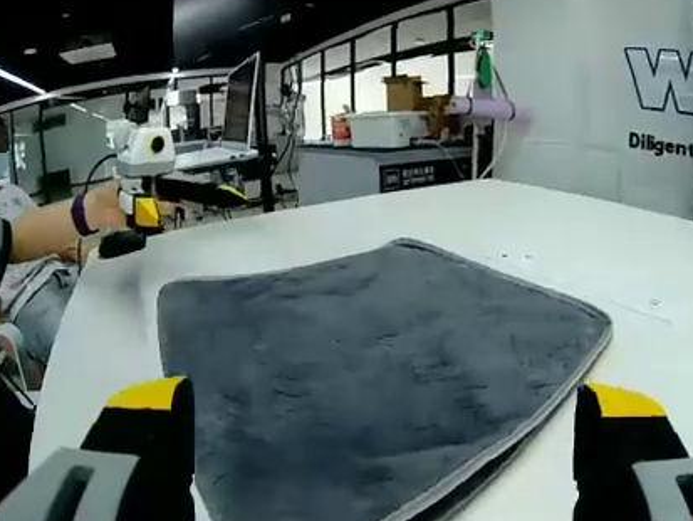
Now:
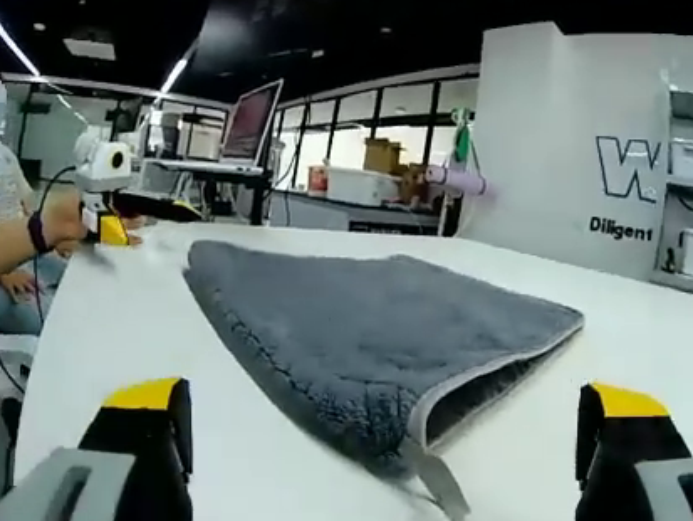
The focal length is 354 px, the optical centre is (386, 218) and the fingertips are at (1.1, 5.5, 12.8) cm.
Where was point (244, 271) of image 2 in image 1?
[209, 321]
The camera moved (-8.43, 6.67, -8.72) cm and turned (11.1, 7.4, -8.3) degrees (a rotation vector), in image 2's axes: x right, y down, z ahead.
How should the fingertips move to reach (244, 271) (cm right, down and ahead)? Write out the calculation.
In image 1: (209, 321)
Lens distortion: too large to triangulate
Depth by eye ≈ 31.4 cm
Right of the camera ≈ -13.5 cm
Down from the camera ≈ 5.0 cm
From the fingertips = (right, down, depth) − fingertips = (-13.5, 5.0, 31.4) − (1.1, 5.5, 12.8) = (-14.6, -0.5, 18.6) cm
Is that point where the fingertips would close? no
